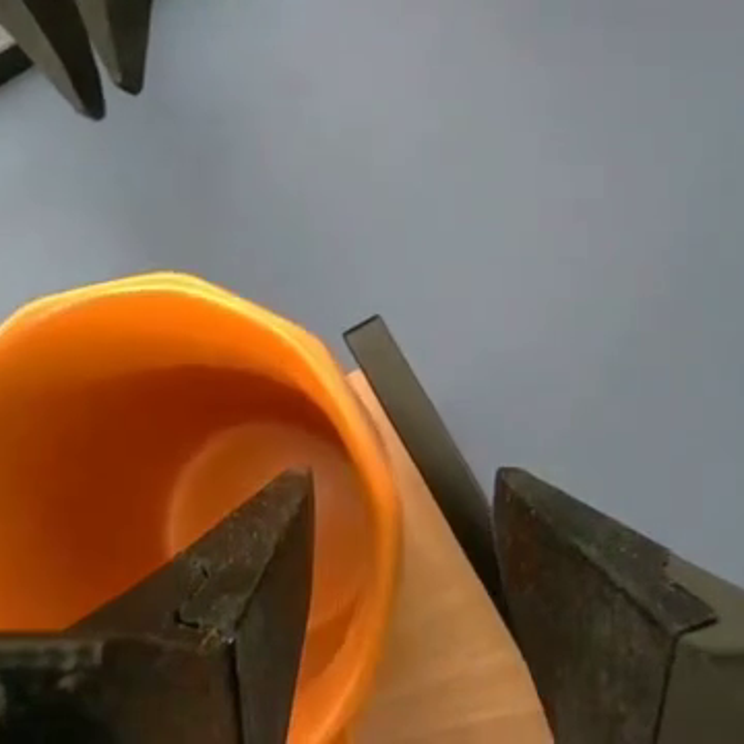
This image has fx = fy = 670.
Input: How far forward, along the gripper's axis, is the brown-orange mug at pixel [110, 455] from the tips of the jaws?
Output: 1.6 in forward.
Input: In the left-right direction, how far is the brown-orange mug at pixel [110, 455] from the fingers?
Output: For the brown-orange mug at pixel [110, 455]: 2.5 in left.
